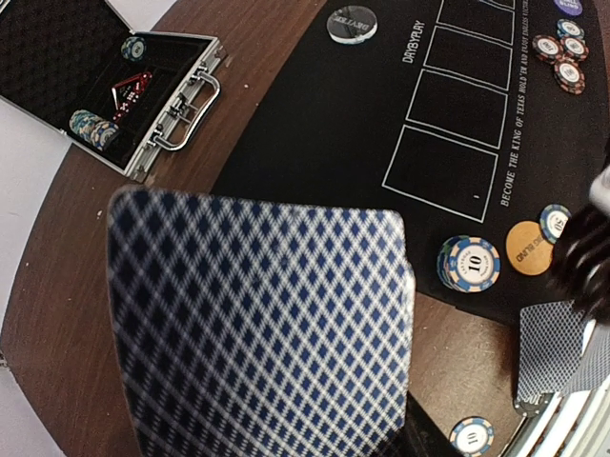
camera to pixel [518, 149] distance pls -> 25.6 centimetres
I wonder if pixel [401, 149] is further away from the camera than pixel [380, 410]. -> yes
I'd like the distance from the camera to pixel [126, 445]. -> 28.4 centimetres
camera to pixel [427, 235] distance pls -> 26.0 centimetres
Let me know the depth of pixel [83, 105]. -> 37.9 centimetres
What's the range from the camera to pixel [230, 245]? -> 5.0 centimetres
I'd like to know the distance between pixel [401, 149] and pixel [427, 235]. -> 8.4 centimetres
